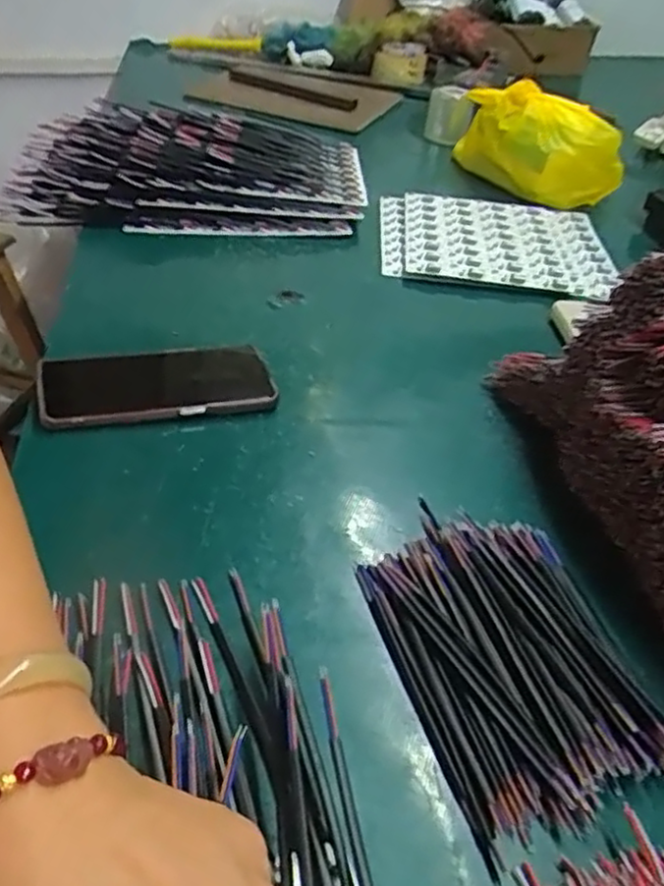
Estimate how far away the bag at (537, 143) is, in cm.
83.5
